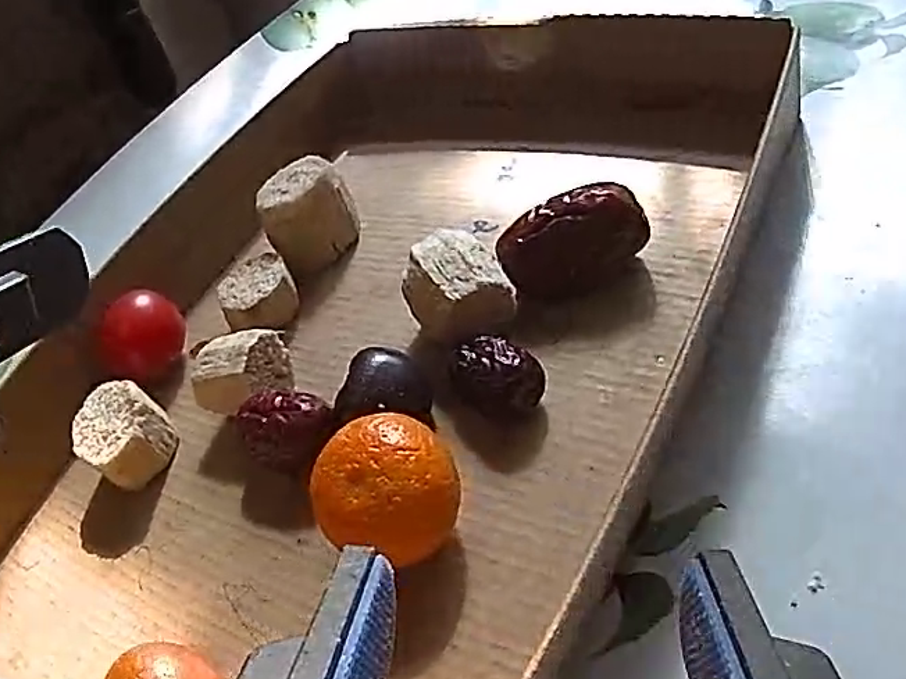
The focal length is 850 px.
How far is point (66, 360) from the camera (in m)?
0.265
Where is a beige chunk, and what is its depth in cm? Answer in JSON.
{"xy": [122, 432], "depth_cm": 23.3}
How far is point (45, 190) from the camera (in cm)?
134.3
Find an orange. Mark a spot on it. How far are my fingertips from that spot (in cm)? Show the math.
Where the fingertips would meet: pixel (537, 582), depth ≈ 12.9 cm
Orange: pixel (385, 476), depth ≈ 18.4 cm
Forward = object depth − fingertip depth = 18.4 − 12.9 = 5.5 cm
Right of the fingertips ≈ -3.3 cm
Down from the fingertips ≈ -0.8 cm
Total distance = √(forward² + right² + down²) = √(5.5² + (-3.3)² + (-0.8)²) = 6.5 cm
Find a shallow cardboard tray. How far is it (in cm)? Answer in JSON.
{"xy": [22, 569], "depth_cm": 23.4}
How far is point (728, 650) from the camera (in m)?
0.094
